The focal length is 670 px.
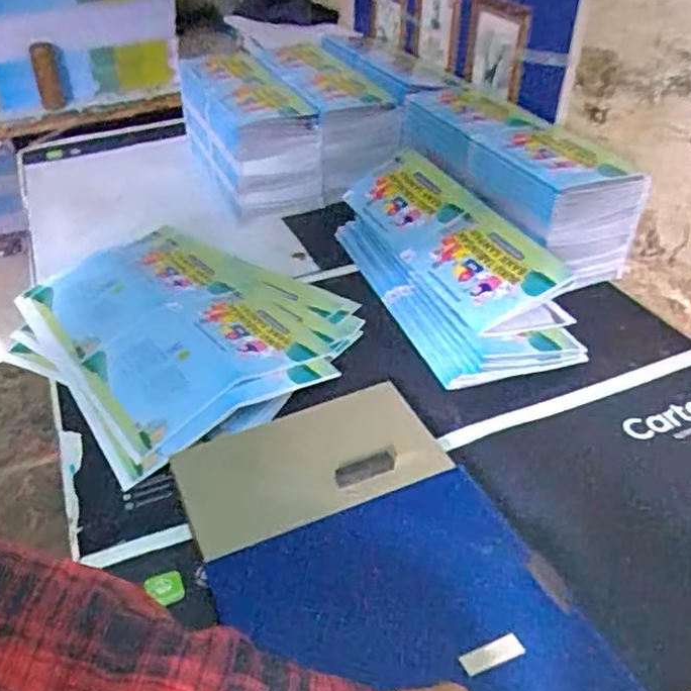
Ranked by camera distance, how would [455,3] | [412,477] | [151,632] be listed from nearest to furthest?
[151,632] → [412,477] → [455,3]

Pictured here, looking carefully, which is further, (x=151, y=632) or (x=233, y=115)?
(x=233, y=115)

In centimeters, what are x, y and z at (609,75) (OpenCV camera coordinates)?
(28.8, -29.7, 75.8)

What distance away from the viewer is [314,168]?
0.92m

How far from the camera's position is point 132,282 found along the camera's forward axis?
74.3 cm

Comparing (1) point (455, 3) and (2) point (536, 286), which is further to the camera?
(1) point (455, 3)

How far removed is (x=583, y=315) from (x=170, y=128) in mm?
802

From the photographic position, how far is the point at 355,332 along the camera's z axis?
0.70 meters

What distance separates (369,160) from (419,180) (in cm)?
11.7

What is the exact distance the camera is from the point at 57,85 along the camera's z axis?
3.798 feet

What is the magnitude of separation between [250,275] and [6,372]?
4.671 feet

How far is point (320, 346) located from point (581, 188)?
313mm

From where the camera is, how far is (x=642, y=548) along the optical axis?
503 mm

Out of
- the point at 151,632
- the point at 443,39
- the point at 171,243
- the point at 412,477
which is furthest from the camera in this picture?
the point at 443,39

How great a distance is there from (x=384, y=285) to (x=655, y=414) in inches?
11.79

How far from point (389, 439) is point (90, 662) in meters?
0.31

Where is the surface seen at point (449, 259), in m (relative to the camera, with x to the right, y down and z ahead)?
(0.109, -0.093, 0.730)

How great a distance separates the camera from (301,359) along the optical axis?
0.64 metres

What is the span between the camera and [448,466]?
53.5 cm

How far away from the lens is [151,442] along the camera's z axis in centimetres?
56.8

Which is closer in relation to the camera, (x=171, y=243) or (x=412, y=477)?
(x=412, y=477)

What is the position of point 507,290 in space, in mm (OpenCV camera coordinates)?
(155, -54, 666)

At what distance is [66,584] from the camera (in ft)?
1.02
